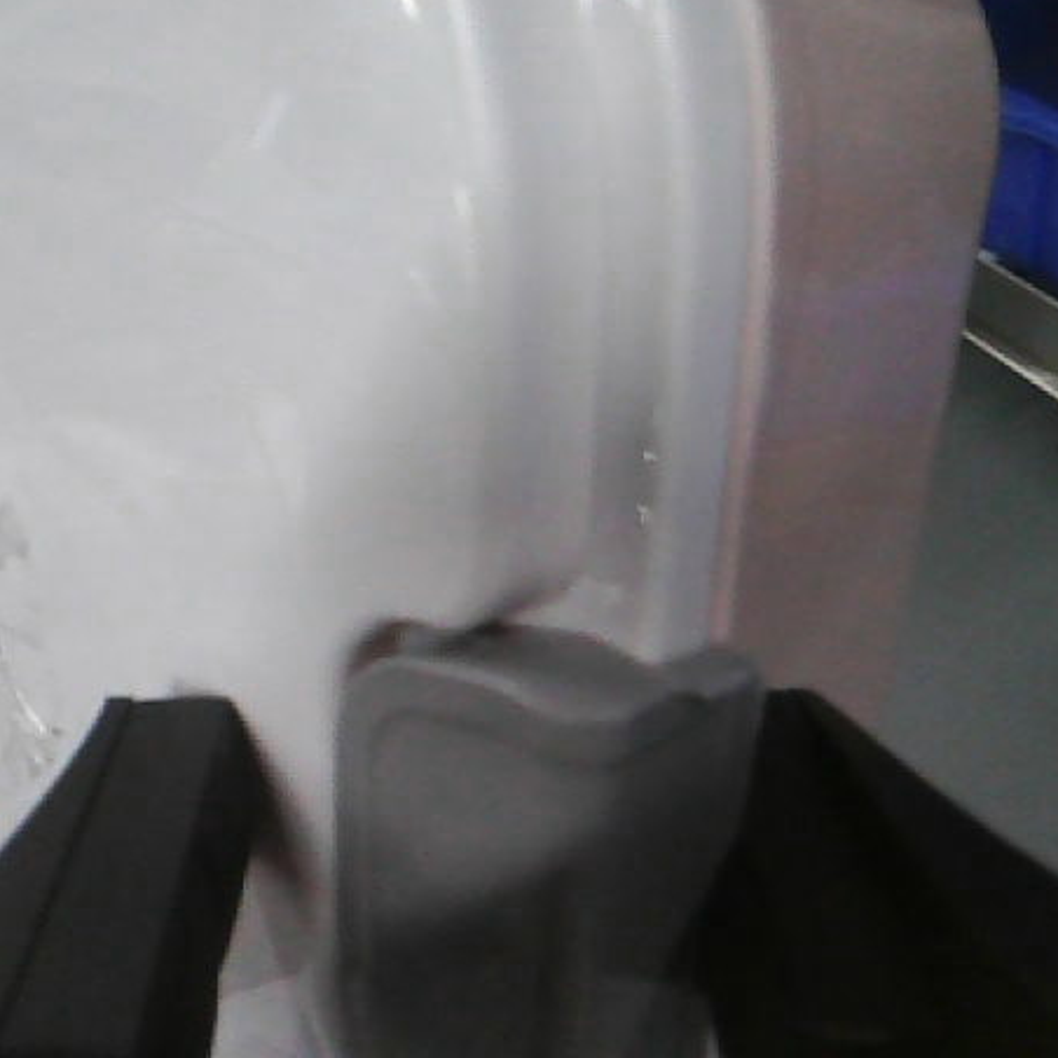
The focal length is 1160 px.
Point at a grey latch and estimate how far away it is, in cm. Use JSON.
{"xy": [530, 850], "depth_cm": 8.5}
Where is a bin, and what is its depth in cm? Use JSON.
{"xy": [167, 286], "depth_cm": 9.9}
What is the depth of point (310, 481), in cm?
9.9
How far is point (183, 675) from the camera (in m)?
0.12
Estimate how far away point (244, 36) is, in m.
0.09
